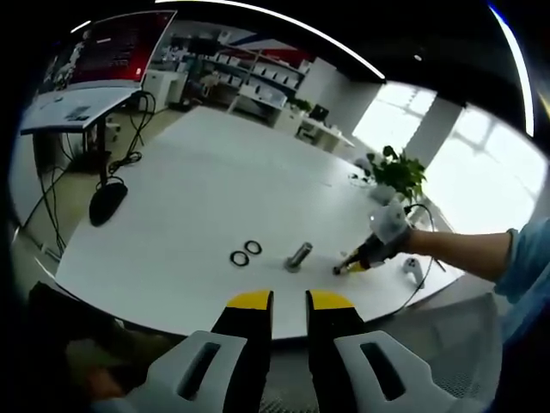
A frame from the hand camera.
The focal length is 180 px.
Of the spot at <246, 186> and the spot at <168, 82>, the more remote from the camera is the spot at <168, 82>.
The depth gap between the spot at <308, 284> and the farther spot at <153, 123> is 179.4 centimetres.
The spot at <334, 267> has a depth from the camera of 40.6 centimetres.
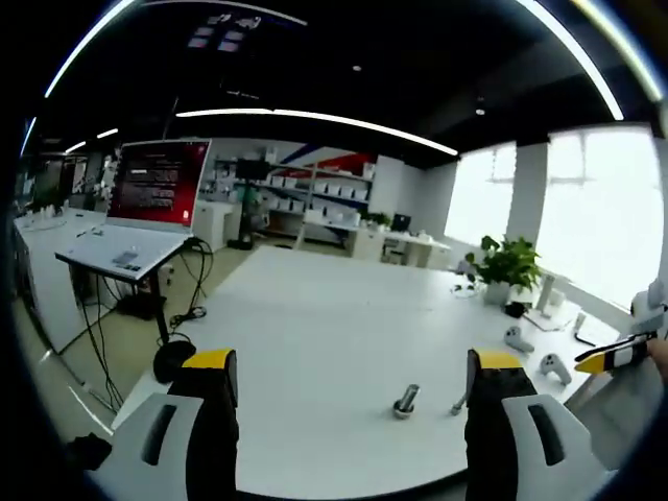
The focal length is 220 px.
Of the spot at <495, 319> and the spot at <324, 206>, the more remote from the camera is the spot at <324, 206>.
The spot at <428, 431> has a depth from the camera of 25.0 centimetres.
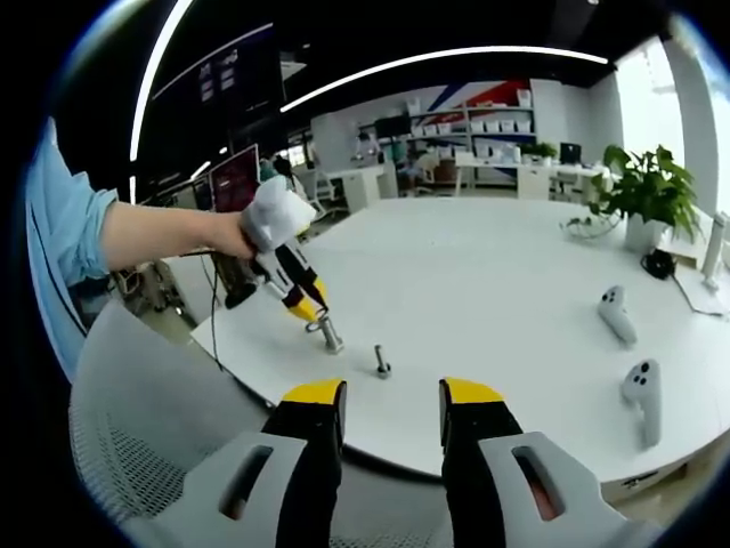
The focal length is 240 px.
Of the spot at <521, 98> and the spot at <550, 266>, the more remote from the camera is the spot at <521, 98>.
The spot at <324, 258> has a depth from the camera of 74.7 centimetres.
